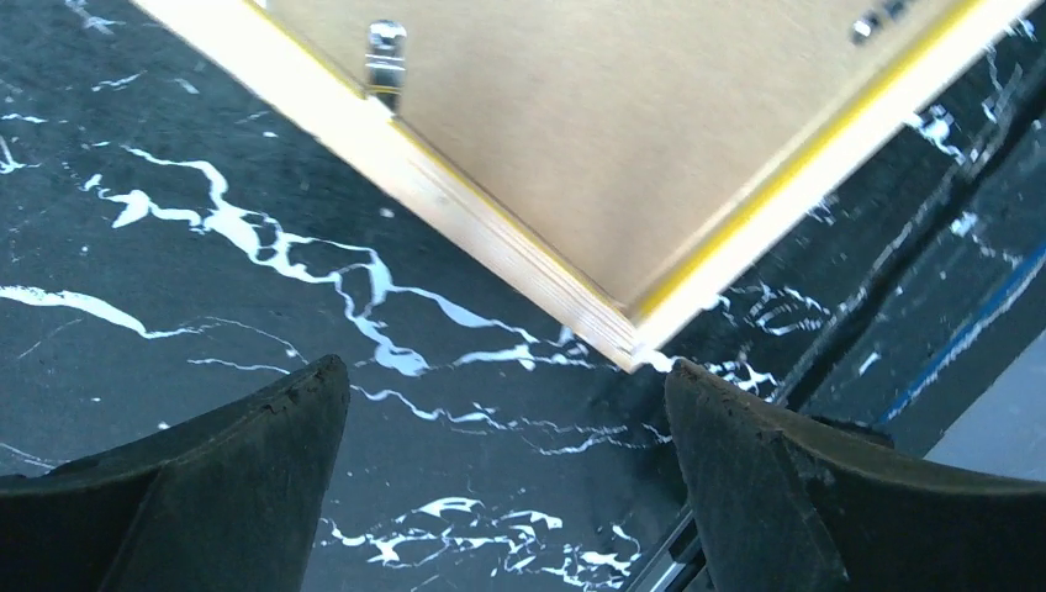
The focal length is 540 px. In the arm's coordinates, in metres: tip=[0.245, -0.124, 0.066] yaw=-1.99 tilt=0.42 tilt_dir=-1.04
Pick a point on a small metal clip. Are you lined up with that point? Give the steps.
Small metal clip: pixel (386, 33)
Spot straight below the gripper: (472, 284)
Error right in the picture: about -0.021 m
Error up in the picture: about 0.082 m
Picture right, in the arm's axes = (cos(yaw), sin(yaw)) = (cos(-1.99), sin(-1.99)) = (-0.407, -0.913)
Picture up, in the arm's axes = (-sin(yaw), cos(yaw)) = (0.913, -0.407)
Move = error right * picture right + error up * picture up = -0.021 * (-0.407, -0.913) + 0.082 * (0.913, -0.407) = (0.083, -0.014) m
Target = tip + move = (0.245, -0.124) + (0.083, -0.014) = (0.328, -0.138) m
Distance to move = sqrt(0.083^2 + (-0.014)^2) = 0.084 m
Lined up (within 0.02 m)? 0.084 >= 0.02, so no
